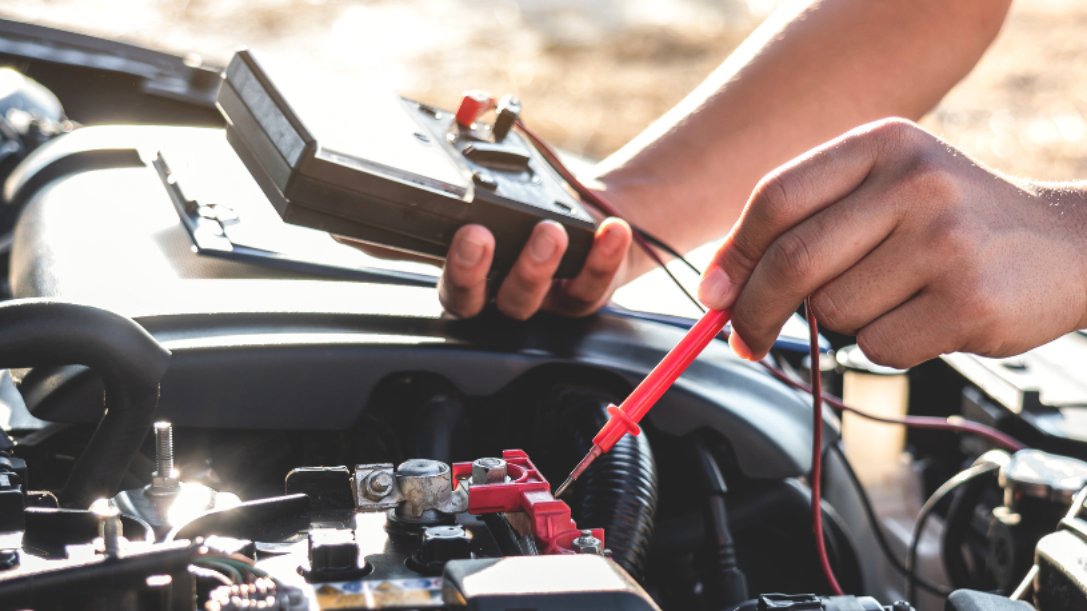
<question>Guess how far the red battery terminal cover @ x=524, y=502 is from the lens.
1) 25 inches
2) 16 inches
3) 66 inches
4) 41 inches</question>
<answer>1</answer>
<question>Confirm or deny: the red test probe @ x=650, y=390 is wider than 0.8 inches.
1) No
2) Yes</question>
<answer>1</answer>
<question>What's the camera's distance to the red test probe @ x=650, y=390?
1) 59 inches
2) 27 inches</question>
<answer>2</answer>
